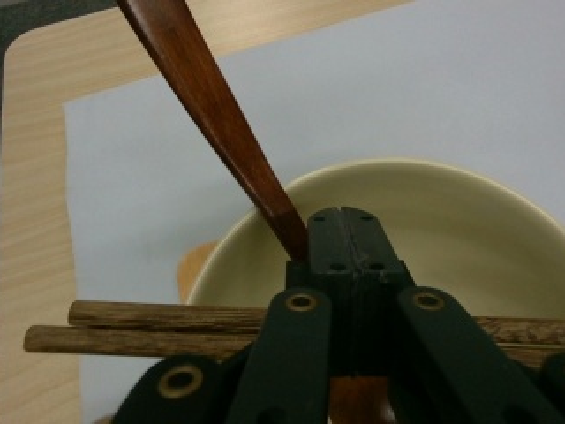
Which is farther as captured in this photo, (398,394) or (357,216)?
(357,216)

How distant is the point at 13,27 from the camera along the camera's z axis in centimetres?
127.5

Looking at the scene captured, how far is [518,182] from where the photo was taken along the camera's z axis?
181 millimetres

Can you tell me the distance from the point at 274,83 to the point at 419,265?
0.446 feet

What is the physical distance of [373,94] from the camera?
0.212 metres

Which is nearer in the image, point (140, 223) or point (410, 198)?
point (410, 198)

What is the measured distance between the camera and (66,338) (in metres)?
0.087

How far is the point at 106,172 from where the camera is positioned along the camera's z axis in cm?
21.4

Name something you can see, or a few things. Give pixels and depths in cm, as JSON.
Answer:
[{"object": "bowl", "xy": [465, 212], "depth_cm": 12.1}, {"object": "spoon", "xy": [218, 113], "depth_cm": 10.9}]

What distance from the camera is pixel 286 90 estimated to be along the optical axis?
0.723 feet

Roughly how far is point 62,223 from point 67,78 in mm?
110

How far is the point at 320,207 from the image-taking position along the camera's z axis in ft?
0.396

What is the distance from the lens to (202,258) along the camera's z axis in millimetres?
182

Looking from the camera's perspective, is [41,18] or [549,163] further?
[41,18]

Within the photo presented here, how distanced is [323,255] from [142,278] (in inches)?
5.17

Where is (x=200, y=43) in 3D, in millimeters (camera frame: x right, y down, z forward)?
(-22, -46, 107)

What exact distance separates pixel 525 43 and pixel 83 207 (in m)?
0.264

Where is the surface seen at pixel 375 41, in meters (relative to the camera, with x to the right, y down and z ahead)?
(0.056, -0.103, 0.227)
